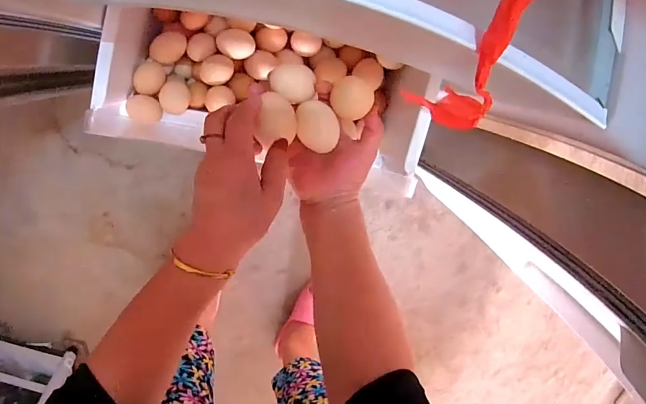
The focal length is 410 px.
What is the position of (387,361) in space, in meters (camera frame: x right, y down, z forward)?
(0.061, 0.140, 0.341)

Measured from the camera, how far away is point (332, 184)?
41.8cm

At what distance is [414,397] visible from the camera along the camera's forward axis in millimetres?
316

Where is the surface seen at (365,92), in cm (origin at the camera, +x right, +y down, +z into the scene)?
(6.1, -15.2, 54.6)

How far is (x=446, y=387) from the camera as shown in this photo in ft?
3.525

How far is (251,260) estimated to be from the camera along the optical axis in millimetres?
874

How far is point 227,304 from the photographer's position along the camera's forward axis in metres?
0.909

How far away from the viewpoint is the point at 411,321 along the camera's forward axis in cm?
95.2

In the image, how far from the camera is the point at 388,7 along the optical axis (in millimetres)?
177

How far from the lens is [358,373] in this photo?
33.9cm

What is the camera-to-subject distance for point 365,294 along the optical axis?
14.41 inches

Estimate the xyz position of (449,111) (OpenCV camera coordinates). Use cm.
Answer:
(8.8, -6.4, 26.5)
